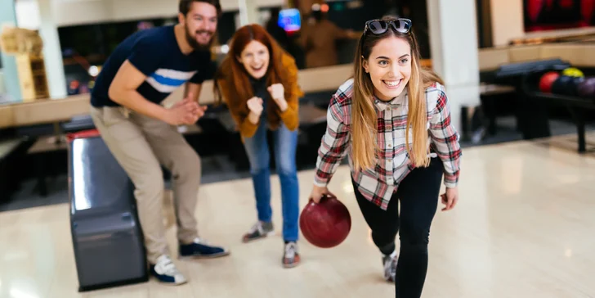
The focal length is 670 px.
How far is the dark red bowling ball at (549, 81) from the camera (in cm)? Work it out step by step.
Opposite edges: (554, 71), (542, 92)
Actual span ≈ 24.1 cm
Span in pixels = √((554 - 542)² + (92 - 71)²) = 24 px
Distance = focal length · actual span / span in pixels = 670 · 24.1 / 24 = 672.8 cm
